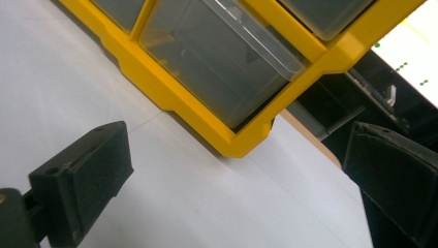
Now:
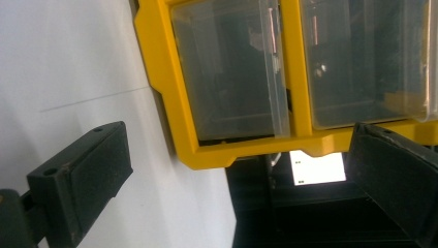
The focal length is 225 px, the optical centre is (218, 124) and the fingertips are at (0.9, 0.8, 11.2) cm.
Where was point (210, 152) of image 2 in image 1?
[242, 132]
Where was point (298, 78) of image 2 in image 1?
[268, 9]
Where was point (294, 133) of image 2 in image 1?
[307, 61]
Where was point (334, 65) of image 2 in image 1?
out of view
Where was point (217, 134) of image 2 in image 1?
[242, 113]
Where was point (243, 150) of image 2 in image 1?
[268, 112]
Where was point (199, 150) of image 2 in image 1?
[235, 137]
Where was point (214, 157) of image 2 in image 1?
[249, 135]
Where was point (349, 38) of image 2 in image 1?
out of view
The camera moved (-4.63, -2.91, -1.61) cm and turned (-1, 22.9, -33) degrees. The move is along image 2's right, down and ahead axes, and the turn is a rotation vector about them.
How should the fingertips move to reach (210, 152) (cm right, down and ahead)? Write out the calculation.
Same point in image 1: (242, 132)
Lens distortion: small
Corrected for the turn = (242, 132) rotated by (1, -22.9, 33) degrees = (148, 115)
Disparity in x = 148 − 210 = -62 px
Pixels from centre = 148 − 218 = -70 px
Depth = (focal length × move right − pixels from centre × move ahead) / disparity = (225 × (-4.63) − (-70) × (-1.61)) / (-62) = (-1041.75 − 112.7) / (-62) = -1154.45 / (-62) = 18.6 cm
Right of the camera = (x − centre x) × depth / focal length = (210 − 218) × 18.6 / 225 = -0.7 cm
Down from the camera = (y − centre y) × depth / focal length = (152 − 124) × 18.6 / 225 = 2.3 cm
Offset = (right, down, depth) − fingertips = (-0.7, 2.3, 18.6) − (0.9, 0.8, 11.2) = (-1.6, 1.5, 7.4) cm
Between the fingers? no
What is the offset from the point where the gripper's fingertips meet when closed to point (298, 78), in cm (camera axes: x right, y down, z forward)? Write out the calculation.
Same point in image 1: (268, 9)
Lens distortion: small
Corrected for the turn = (268, 9) rotated by (1, -22.9, 33) degrees = (235, 30)
Disparity in x = 235 − 298 = -63 px
Pixels from centre = 235 − 218 = 17 px
Depth = (focal length × move right − pixels from centre × move ahead) / disparity = (225 × (-4.63) − 17 × (-1.61)) / (-63) = (-1041.75 − (-27.37)) / (-63) = -1014.38 / (-63) = 16.1 cm
Right of the camera = (x − centre x) × depth / focal length = (298 − 218) × 16.1 / 225 = 5.7 cm
Down from the camera = (y − centre y) × depth / focal length = (78 − 124) × 16.1 / 225 = -3.3 cm
Offset = (right, down, depth) − fingertips = (5.7, -3.3, 16.1) − (0.9, 0.8, 11.2) = (4.8, -4.1, 4.9) cm
Between the fingers? no
